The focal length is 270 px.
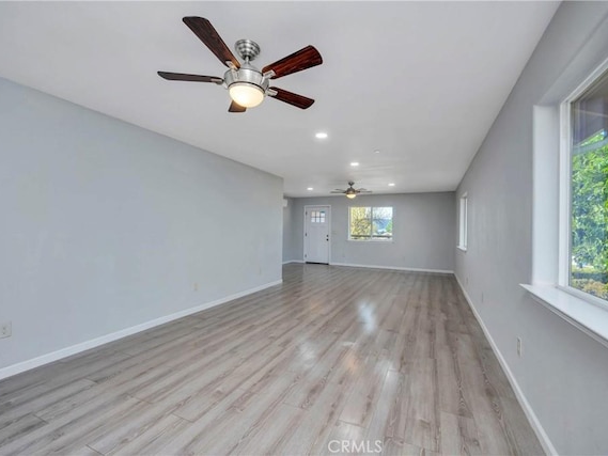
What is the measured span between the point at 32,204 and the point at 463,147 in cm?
483

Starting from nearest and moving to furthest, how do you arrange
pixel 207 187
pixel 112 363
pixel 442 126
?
pixel 112 363
pixel 442 126
pixel 207 187

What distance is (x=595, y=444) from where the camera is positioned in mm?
1071

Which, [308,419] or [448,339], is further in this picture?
[448,339]

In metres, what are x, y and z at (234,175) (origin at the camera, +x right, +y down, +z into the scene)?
(-1.20, -0.92, 4.78)

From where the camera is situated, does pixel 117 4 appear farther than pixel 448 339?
No

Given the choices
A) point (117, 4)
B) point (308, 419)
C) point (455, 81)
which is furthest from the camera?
point (455, 81)

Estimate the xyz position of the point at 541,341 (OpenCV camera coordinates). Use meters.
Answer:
(1.43, 0.68, 1.60)

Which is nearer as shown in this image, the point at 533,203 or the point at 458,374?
the point at 533,203

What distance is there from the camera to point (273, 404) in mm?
1935

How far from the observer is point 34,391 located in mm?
2105

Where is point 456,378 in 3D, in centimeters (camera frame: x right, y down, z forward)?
(127, 125, 223)

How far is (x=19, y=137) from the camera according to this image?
237 cm

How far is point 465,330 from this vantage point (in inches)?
129

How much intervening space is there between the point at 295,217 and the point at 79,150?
7.39m

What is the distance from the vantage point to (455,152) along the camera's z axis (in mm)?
3908

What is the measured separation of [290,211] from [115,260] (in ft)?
22.7

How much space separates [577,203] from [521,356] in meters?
1.15

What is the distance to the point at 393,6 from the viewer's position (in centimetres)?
141

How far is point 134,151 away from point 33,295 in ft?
5.65

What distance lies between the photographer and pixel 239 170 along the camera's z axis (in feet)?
16.1

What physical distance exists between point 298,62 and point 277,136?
194 cm

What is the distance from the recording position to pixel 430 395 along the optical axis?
6.58 ft
